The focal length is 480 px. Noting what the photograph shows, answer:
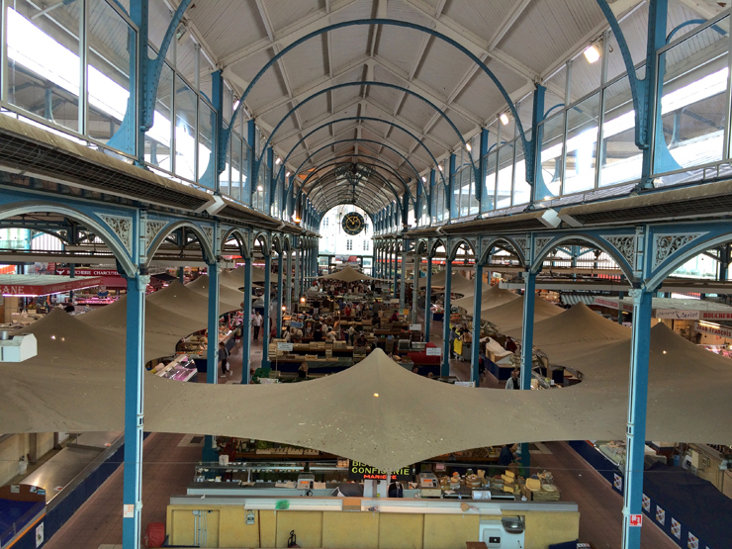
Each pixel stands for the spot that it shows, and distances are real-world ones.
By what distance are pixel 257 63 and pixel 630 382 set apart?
9.77 m

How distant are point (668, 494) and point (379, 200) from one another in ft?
128

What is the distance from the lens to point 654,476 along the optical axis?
7.87 meters

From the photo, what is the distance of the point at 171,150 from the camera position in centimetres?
696

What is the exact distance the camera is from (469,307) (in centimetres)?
1795

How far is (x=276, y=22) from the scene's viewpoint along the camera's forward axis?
1003 centimetres

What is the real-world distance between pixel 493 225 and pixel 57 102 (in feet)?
26.2

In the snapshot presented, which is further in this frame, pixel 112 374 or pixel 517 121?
pixel 517 121

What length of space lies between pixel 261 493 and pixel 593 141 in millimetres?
7282

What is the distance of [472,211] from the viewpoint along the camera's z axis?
1448cm

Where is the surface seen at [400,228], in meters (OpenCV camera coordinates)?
(2.38, -3.17, 33.75)

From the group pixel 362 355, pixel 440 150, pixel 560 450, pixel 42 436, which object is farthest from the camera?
pixel 440 150

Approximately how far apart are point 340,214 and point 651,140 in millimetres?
63399

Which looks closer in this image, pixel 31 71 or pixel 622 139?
pixel 31 71

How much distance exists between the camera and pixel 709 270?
21.9 metres

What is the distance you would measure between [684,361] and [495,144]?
23.0ft

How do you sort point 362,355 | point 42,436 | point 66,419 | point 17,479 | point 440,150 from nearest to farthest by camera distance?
point 66,419 < point 17,479 < point 42,436 < point 362,355 < point 440,150

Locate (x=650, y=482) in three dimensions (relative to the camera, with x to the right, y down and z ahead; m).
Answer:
(4.67, 3.41, 7.94)

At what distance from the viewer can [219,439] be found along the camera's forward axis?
9.91 metres

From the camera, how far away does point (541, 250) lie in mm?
9727

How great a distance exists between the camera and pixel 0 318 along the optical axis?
21.3 m

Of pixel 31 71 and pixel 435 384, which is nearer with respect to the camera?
pixel 31 71

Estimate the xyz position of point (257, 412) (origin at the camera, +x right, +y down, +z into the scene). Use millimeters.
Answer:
(-1502, 1920, 6707)
